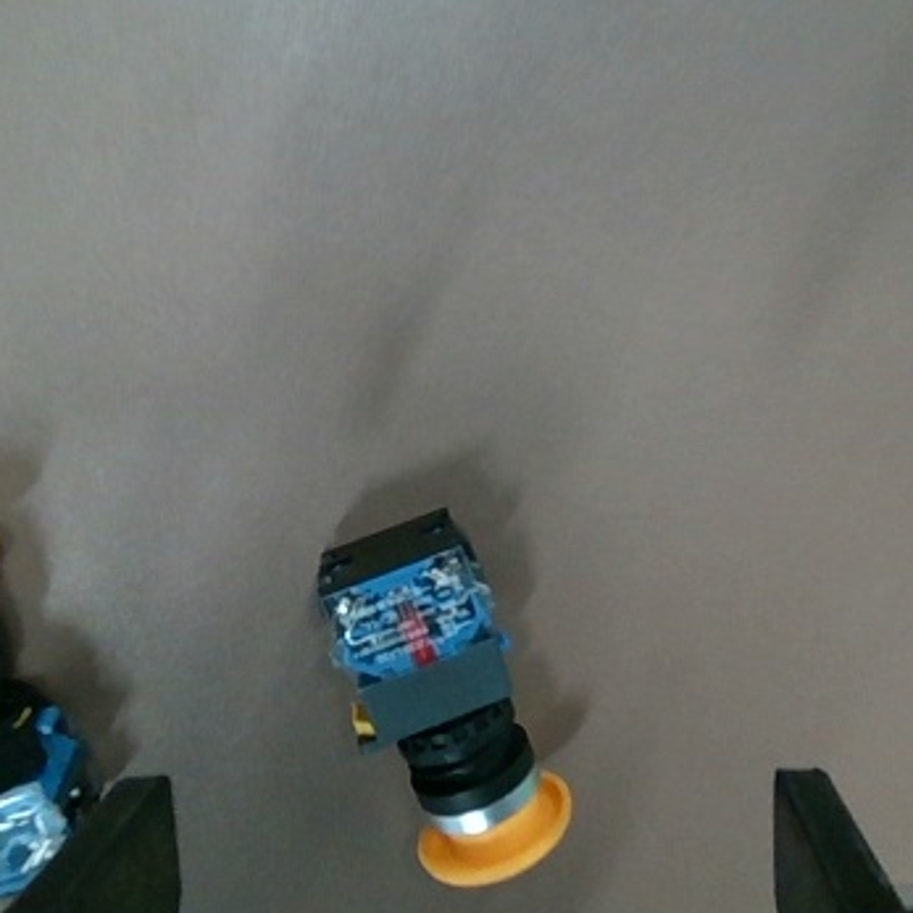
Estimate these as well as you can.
Input: If the gripper moves 12cm in the direction it points, is it still short of the yellow button seen at (x=438, y=693), or not? Yes or no?
Output: No
Input: The yellow button seen at (x=438, y=693) — left of the gripper or not? Yes or no?
Output: Yes
